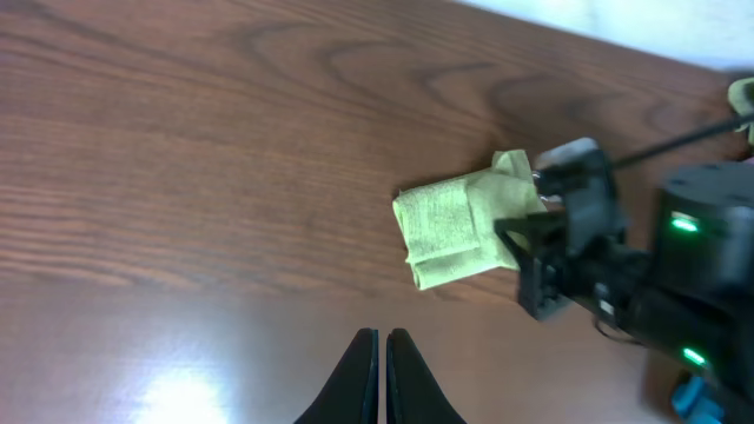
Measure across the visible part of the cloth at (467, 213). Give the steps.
True size: about 10.9 cm
Edge pixels: (455, 178), (487, 269)
Size in the image = sqrt((487 - 455)^2 + (269 - 178)^2) = 96 px
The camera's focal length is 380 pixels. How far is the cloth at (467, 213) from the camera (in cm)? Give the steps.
Depth = focal length * true size / size in the image = 380 * 10.9 / 96 = 43.1 cm
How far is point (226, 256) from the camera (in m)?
0.38
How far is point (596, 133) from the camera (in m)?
0.50
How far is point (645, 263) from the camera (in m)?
0.24
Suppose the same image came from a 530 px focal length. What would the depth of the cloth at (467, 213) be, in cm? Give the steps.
Depth = focal length * true size / size in the image = 530 * 10.9 / 96 = 60.2 cm
